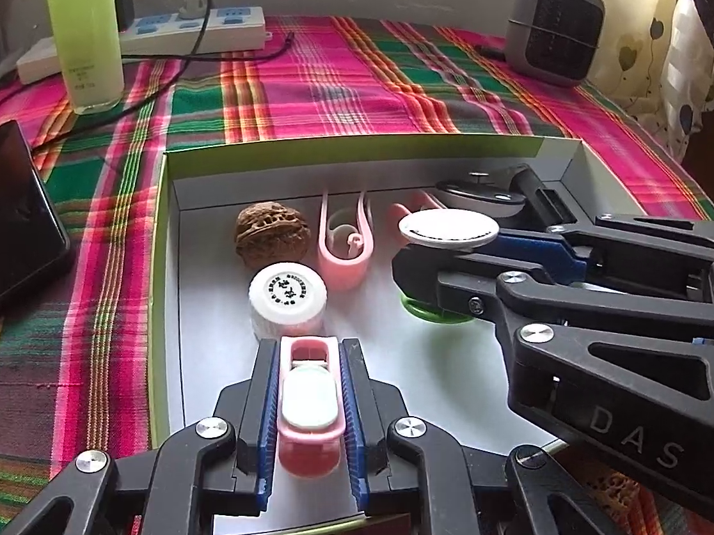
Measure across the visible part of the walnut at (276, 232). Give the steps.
Physical size: about 2.9 cm
Edge pixels: (235, 243), (308, 225)
Size in the image = sqrt((308 - 235)^2 + (243 - 225)^2) = 75 px
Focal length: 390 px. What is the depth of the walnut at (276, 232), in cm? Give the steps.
Distance from the camera = focal length * physical size / size in the image = 390 * 2.9 / 75 = 15.1 cm
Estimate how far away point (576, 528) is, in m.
0.045
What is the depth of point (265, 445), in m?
0.076
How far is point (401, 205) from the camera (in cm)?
19.0
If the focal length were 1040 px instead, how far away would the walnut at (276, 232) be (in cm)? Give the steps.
Distance from the camera = focal length * physical size / size in the image = 1040 * 2.9 / 75 = 40.2 cm
